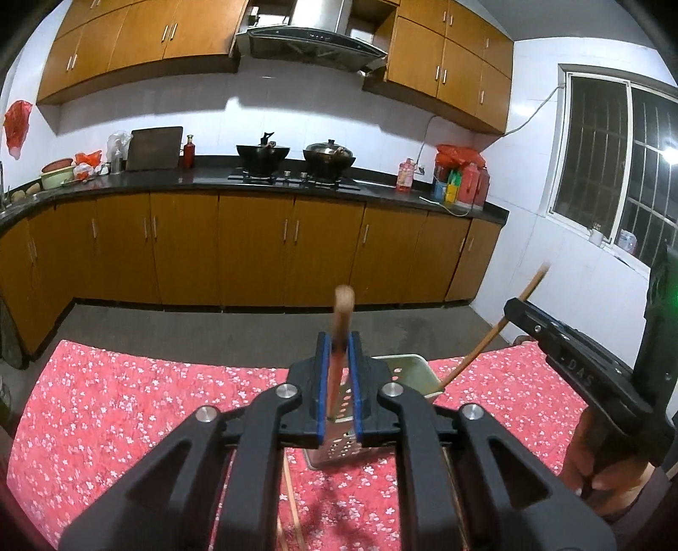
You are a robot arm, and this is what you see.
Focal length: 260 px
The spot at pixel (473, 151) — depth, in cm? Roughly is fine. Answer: 180 cm.
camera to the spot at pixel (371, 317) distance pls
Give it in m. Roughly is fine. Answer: 1.70 m.
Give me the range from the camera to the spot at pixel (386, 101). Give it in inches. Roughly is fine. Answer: 63 in.
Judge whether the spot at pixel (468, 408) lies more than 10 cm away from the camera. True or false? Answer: False.
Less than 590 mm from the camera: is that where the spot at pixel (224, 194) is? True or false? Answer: False.
